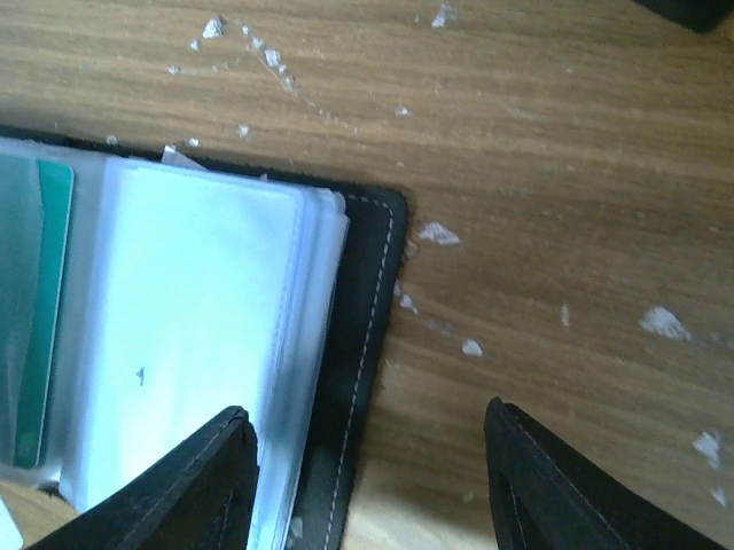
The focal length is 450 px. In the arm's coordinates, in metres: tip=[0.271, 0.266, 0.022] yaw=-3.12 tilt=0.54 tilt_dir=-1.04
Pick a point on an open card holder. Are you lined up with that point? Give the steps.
Open card holder: pixel (369, 287)
Spot straight below the gripper: (384, 415)
Error right in the picture ≈ -0.003 m
Error up in the picture ≈ 0.030 m
Picture right, in the arm's axes = (cos(yaw), sin(yaw)) = (cos(-3.12), sin(-3.12)) = (-1.000, -0.022)
Picture up, in the arm's axes = (-sin(yaw), cos(yaw)) = (0.022, -1.000)
Move = error right · picture right + error up · picture up = -0.003 · (-1.000, -0.022) + 0.030 · (0.022, -1.000) = (0.004, -0.030) m
Target = tip + move = (0.271, 0.266) + (0.004, -0.030) = (0.275, 0.236) m
Length of the move = √(0.004² + (-0.030)²) = 0.030 m
Lined up (within 0.02 m)? 0.030 ≥ 0.02, so no
